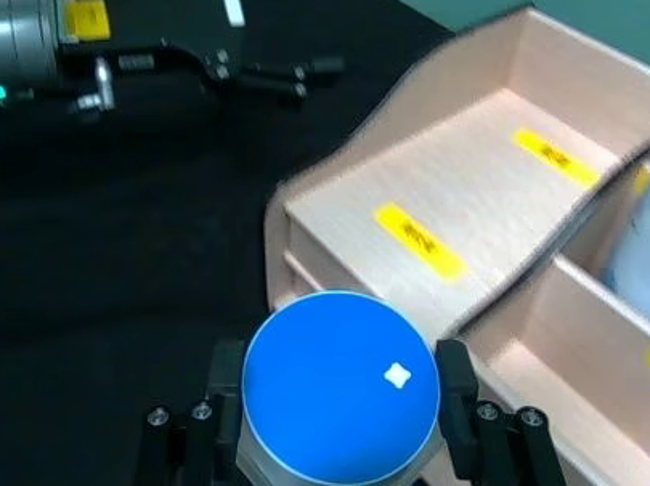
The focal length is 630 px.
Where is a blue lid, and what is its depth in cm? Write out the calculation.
Location: (341, 380)
Edge pixels: (243, 389), (438, 389)
Size in the image = 438 − 243 = 195 px
True size ≈ 4.7 cm
Depth = focal length × true size ÷ size in the image = 630 × 4.7 ÷ 195 = 15.2 cm
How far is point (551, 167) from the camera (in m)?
0.338
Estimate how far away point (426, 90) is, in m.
0.337
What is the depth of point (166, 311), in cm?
36.1
